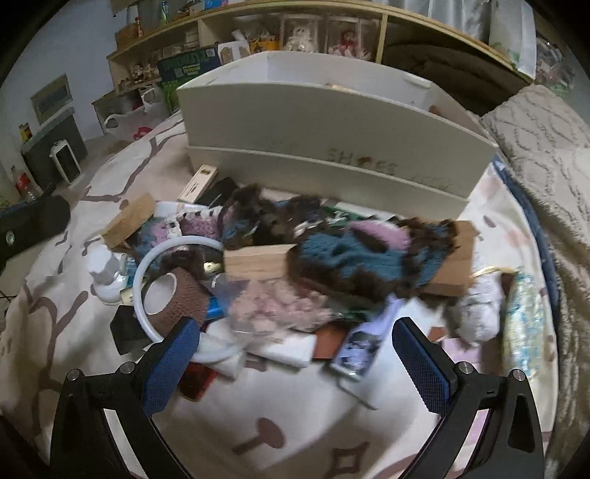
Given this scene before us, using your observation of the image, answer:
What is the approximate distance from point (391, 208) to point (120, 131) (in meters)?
1.107

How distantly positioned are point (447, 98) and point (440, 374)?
352 mm

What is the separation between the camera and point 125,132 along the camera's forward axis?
685 millimetres

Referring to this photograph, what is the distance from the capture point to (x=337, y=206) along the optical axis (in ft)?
0.716

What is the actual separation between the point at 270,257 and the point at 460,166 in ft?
0.599

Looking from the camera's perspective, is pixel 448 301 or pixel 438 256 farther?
pixel 448 301

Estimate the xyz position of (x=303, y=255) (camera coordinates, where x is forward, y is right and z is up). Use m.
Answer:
(0.130, 0.004, -0.001)

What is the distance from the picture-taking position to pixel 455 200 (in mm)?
183

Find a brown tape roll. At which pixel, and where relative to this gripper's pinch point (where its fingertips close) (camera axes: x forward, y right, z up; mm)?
[173, 294], offset (-21, -68, 14)

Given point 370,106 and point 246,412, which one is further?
point 370,106

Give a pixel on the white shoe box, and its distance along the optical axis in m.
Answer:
(332, 129), 0.166 m

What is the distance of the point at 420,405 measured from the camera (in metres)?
0.117

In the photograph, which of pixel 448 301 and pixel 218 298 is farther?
pixel 448 301

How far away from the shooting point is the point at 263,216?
12.4 cm

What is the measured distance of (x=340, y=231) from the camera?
0.133 meters

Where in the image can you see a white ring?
(162, 258)

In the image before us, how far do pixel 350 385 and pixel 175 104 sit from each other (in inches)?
36.75

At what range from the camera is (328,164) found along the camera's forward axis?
193 mm

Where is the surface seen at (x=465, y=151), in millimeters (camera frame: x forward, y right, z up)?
(142, 145, 88)

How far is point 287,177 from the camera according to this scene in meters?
0.217
